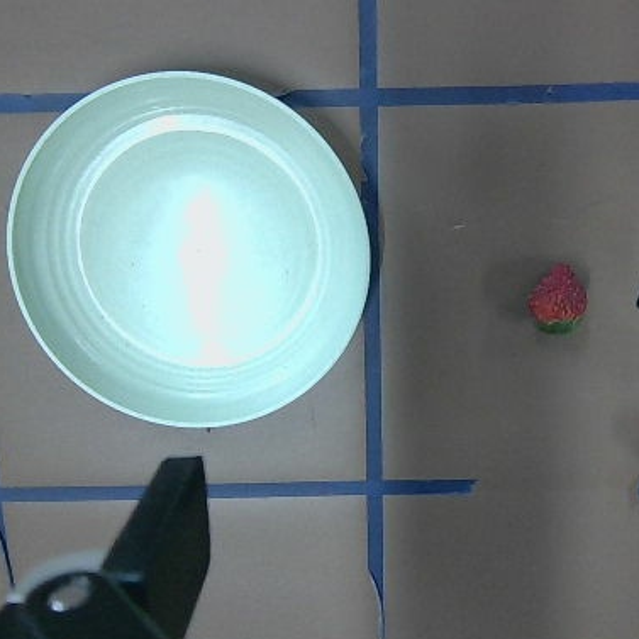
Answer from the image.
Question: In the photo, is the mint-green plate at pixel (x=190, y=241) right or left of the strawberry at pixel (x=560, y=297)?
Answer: Left

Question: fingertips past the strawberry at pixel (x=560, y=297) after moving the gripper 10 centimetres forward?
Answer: No

